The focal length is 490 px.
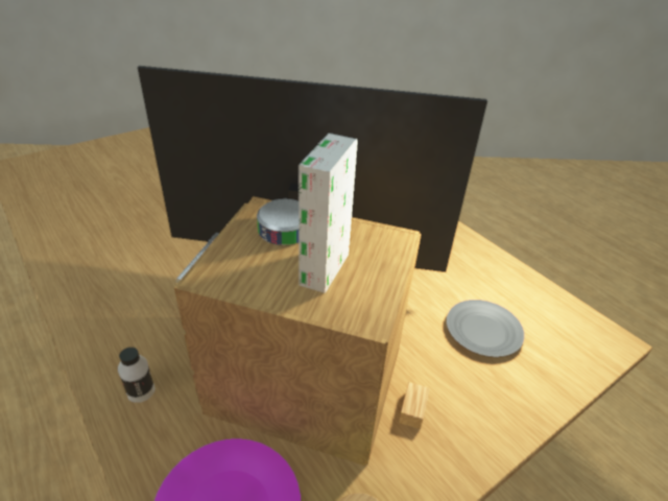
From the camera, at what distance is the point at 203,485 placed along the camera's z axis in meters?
0.750

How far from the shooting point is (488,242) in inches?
50.09

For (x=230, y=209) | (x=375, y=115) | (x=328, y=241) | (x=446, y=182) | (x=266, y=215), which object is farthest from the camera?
(x=230, y=209)

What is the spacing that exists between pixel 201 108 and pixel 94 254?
527 millimetres

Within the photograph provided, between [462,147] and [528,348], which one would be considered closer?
[462,147]

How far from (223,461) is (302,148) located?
1.750 ft

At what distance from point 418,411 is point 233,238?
422 mm

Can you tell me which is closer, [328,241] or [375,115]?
[328,241]

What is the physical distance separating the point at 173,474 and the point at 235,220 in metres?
0.399

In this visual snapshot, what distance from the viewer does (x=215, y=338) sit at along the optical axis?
0.708 meters

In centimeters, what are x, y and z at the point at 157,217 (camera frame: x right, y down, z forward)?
(-46.3, -8.6, 129.6)

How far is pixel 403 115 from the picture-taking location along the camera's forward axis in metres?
0.810

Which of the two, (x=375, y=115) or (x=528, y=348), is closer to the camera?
(x=375, y=115)

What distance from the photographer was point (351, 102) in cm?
81.0

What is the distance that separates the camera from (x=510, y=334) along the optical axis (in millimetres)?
1013

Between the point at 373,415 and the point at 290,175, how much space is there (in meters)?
0.448

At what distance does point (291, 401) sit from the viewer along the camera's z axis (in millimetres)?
744

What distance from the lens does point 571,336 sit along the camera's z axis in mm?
1028

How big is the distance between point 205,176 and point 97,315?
37.2 cm

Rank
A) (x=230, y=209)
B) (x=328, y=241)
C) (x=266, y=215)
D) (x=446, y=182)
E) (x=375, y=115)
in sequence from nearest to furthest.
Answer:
(x=328, y=241) < (x=266, y=215) < (x=375, y=115) < (x=446, y=182) < (x=230, y=209)

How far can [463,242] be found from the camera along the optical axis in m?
1.268

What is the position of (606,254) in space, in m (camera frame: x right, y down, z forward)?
(1.391, 0.019, 2.522)

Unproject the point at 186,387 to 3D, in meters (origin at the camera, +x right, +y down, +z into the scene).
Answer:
(-0.266, 0.247, 0.890)
